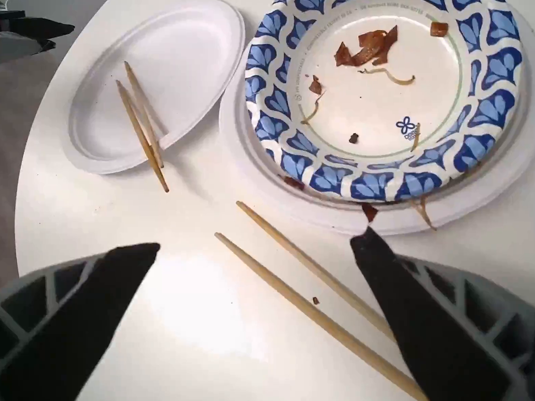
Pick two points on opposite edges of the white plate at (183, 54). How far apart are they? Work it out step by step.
True span ≈ 25.3 cm
Edges: (64, 149), (243, 21)
Apparent span = √((243 − 64)² + (149 − 21)²) = 220 px
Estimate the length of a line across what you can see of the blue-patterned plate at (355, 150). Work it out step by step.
True span ≈ 17.7 cm
Edges: (245, 71), (521, 71)
Apparent span = 521 − 245 = 276 px
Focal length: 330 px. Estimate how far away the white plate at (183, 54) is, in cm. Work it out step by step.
Depth = focal length × true span / apparent span = 330 × 25.3 / 220 = 38.0 cm
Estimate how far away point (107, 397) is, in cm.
22.9
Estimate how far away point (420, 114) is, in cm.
22.6
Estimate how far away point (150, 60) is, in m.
0.419
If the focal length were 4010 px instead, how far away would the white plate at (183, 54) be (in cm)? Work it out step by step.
Depth = focal length × true span / apparent span = 4010 × 25.3 / 220 = 461.1 cm
